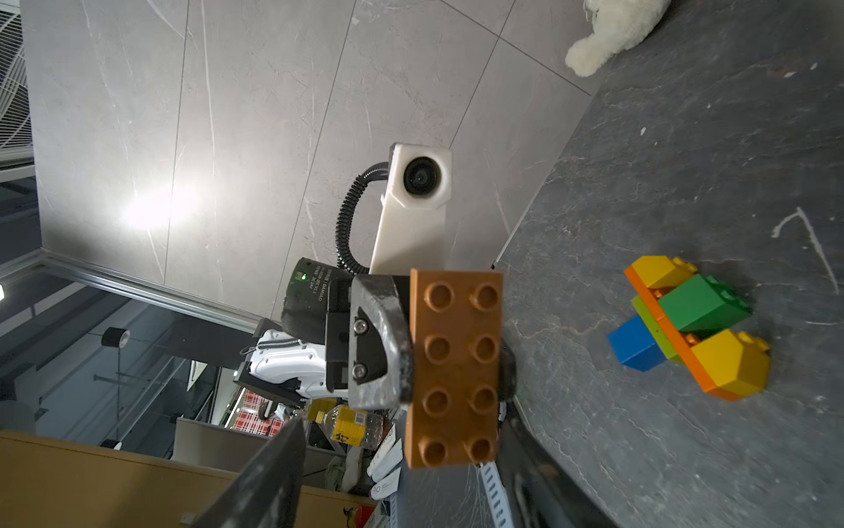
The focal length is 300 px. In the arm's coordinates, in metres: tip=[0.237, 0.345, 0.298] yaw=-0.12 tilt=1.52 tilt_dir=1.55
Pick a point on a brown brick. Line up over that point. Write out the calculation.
Brown brick: pixel (456, 366)
Spot straight below the gripper: (429, 440)
Gap right in the image ~ 0.019 m
Gap up in the image ~ 0.014 m
Image right, in the arm's axes = (cos(yaw), sin(yaw)) = (cos(-0.12), sin(-0.12)) = (0.993, -0.120)
Image up, in the arm's axes = (-sin(yaw), cos(yaw)) = (0.120, 0.993)
Move = gap right * image right + gap up * image up = 0.019 * (0.993, -0.120) + 0.014 * (0.120, 0.993) = (0.021, 0.012) m
Target = tip + move = (0.237, 0.345) + (0.021, 0.012) = (0.258, 0.357) m
Distance to move = sqrt(0.021**2 + 0.012**2) = 0.024 m
Lined up already (within 0.02 m)? 0.024 >= 0.02, so no
